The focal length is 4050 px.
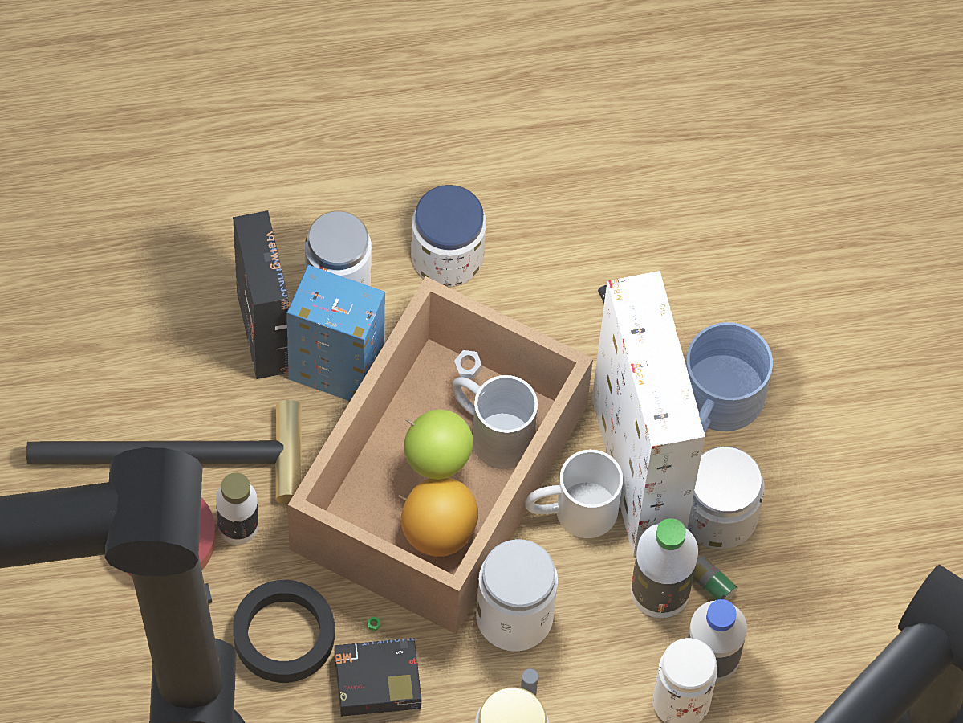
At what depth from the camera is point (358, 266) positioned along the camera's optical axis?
4278mm

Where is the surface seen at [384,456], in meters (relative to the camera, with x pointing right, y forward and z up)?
(-0.103, 4.324, -0.102)

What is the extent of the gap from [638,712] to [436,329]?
0.474 m

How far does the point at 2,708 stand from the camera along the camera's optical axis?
13.754 ft

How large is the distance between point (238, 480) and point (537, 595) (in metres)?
0.335

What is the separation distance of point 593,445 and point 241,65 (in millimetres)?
602

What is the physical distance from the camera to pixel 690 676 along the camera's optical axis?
4.108 m

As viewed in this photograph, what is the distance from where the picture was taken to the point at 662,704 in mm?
4168

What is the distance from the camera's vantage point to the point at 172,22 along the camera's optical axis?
4547 mm

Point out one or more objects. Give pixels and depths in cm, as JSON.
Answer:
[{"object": "box", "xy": [647, 405], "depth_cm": 404.9}]

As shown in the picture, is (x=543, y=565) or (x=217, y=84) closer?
(x=543, y=565)

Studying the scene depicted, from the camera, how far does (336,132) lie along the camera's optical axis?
14.745 feet

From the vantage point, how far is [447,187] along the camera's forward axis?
14.289 feet

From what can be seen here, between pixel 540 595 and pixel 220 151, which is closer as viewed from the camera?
pixel 540 595

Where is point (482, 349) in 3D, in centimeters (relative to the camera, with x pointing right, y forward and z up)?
(0.1, 433.8, 1.3)

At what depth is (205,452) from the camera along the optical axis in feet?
14.097

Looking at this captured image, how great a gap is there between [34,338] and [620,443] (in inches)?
25.84
